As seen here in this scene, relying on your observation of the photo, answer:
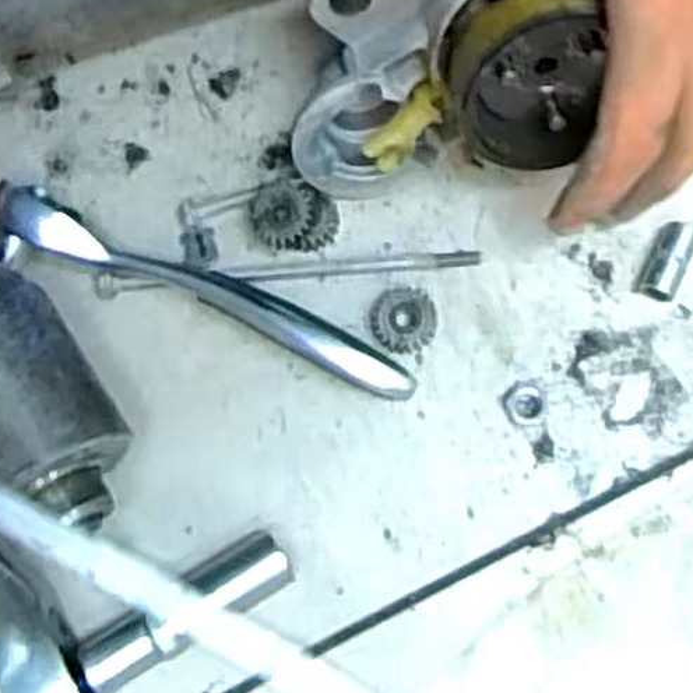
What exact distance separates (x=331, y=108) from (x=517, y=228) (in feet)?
0.258

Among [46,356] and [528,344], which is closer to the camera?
[46,356]

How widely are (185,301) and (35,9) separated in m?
0.104

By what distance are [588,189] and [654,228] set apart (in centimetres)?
7.0

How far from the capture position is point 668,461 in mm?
346

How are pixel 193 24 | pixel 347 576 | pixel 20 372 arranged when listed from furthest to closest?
pixel 193 24 > pixel 347 576 > pixel 20 372

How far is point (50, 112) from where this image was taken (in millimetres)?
384

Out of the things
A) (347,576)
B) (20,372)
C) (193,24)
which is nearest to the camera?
(20,372)

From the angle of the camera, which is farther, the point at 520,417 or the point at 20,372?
the point at 520,417

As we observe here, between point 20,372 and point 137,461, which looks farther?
point 137,461

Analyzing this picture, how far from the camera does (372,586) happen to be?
342 mm

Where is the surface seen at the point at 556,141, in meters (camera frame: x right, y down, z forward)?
(0.066, -0.064, 0.331)

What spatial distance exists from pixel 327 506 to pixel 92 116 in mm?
159

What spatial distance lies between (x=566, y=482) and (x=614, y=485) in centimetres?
1.6

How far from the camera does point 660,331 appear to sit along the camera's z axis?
355 mm

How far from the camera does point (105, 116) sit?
15.02 inches

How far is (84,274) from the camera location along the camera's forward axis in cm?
36.7

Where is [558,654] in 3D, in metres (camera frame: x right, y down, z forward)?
(0.065, 0.094, 0.333)

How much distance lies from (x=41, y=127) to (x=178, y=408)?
11.3cm

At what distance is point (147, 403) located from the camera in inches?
14.14

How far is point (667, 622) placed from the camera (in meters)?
0.334

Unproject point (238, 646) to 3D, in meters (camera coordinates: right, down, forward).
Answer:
(-0.032, 0.090, 0.335)

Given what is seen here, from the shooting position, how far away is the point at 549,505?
1.131 ft
